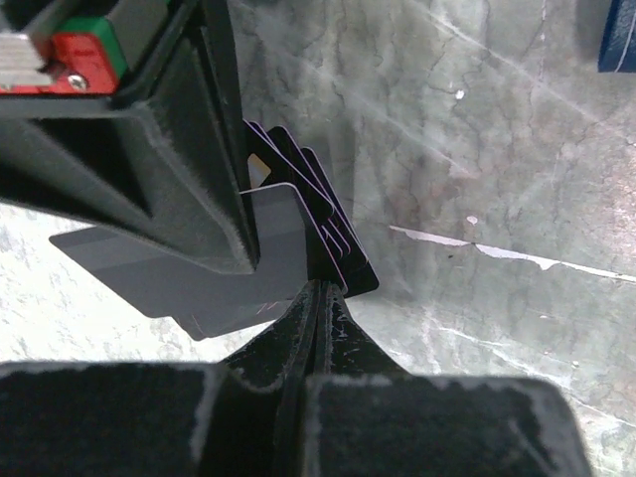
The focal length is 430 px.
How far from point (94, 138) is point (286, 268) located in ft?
0.256

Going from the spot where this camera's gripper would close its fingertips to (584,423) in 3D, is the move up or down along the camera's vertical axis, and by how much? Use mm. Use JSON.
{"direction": "down", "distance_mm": 45}

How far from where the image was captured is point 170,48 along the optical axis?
0.073 meters

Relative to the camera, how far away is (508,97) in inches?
4.35

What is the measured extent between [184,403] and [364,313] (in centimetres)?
12.6

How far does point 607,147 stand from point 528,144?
0.019 m

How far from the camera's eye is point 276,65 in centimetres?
13.0

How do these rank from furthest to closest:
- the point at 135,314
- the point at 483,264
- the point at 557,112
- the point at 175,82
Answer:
the point at 135,314
the point at 483,264
the point at 557,112
the point at 175,82

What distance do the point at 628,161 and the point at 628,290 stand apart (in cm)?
3.9

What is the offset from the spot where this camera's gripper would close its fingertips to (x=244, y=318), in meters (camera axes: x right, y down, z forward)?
(-0.031, 0.013, 0.021)

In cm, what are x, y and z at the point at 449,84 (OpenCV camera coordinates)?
(3.6, -4.2, 11.4)

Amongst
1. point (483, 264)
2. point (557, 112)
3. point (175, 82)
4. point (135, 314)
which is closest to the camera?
point (175, 82)

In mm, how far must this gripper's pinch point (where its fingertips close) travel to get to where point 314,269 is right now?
8

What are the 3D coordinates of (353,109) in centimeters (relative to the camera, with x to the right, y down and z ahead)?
(1.1, -3.8, 12.7)

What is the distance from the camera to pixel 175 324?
19.3 centimetres

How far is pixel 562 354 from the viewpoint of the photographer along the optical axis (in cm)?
13.4

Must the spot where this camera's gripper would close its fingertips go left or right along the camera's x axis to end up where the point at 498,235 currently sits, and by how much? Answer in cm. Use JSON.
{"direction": "right", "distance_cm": 5.2}

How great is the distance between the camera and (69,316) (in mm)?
218

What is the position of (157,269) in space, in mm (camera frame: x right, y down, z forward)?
(-58, 11, 159)

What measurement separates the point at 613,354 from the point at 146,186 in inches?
5.65

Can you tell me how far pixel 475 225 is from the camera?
0.127 m

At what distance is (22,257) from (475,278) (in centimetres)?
20.7

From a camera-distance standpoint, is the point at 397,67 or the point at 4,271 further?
the point at 4,271

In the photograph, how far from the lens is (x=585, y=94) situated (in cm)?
10.4

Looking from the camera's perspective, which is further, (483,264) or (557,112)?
(483,264)

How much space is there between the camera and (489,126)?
11.5cm
